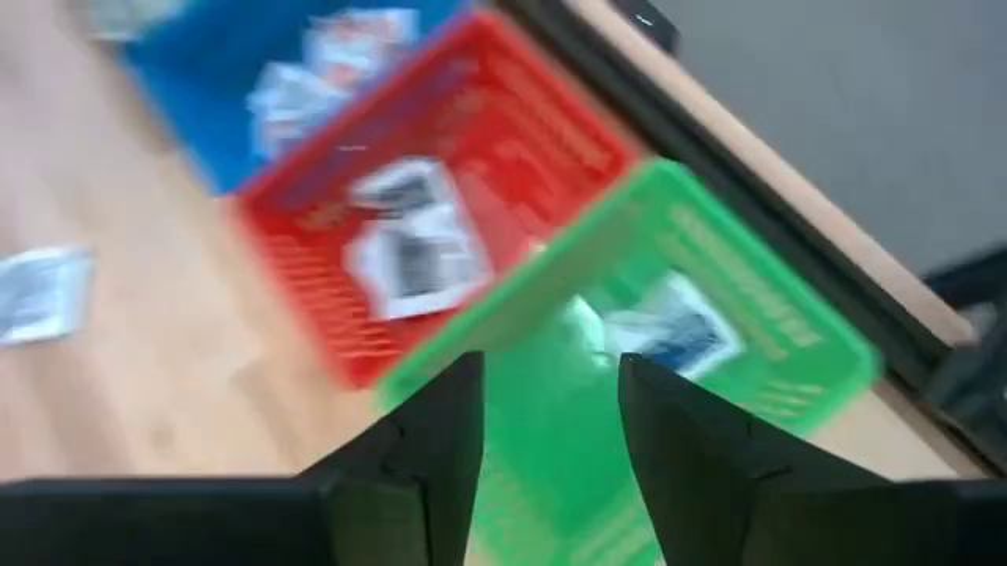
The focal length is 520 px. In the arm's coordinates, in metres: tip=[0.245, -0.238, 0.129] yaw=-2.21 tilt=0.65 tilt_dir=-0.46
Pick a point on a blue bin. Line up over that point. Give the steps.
Blue bin: pixel (197, 60)
Where the gripper would land: (566, 404)
Error right in the picture ≈ -0.198 m
Error up in the picture ≈ 0.186 m
Picture right, in the arm's axes = (cos(yaw), sin(yaw)) = (cos(-2.21), sin(-2.21)) = (-0.597, -0.803)
Picture up, in the arm's axes = (-sin(yaw), cos(yaw)) = (0.803, -0.597)
Move = error right × picture right + error up × picture up = -0.198 × (-0.597, -0.803) + 0.186 × (0.803, -0.597) = (0.268, 0.048) m
Target = tip + move = (0.245, -0.238) + (0.268, 0.048) = (0.513, -0.190) m
Length of the move = √(0.268² + 0.048²) = 0.272 m
Lined up before moving (within 0.02 m)? 0.272 ≥ 0.02, so no
